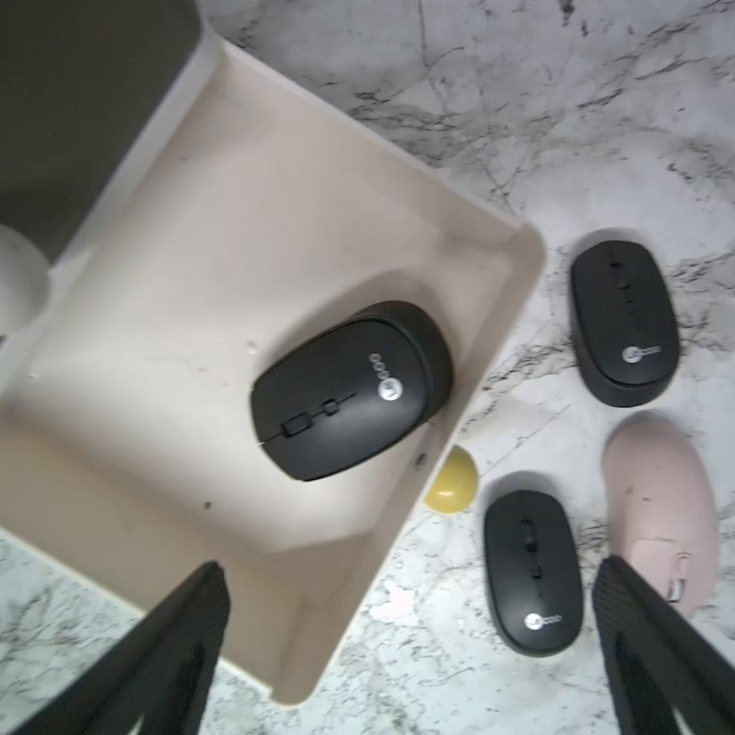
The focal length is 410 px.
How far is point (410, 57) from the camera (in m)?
0.280
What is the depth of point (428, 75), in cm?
27.9
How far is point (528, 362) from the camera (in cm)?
27.5
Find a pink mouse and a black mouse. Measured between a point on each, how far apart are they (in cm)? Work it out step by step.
Pink mouse: pixel (662, 514), depth: about 23.8 cm
Black mouse: pixel (531, 560), depth: about 25.0 cm
Offset across the image: about 7.8 cm
Depth offset = 25.0 - 23.8 = 1.2 cm
Straight-line distance = sqrt(offset across the image^2 + depth offset^2) = sqrt(7.8^2 + 1.2^2) = 7.9 cm
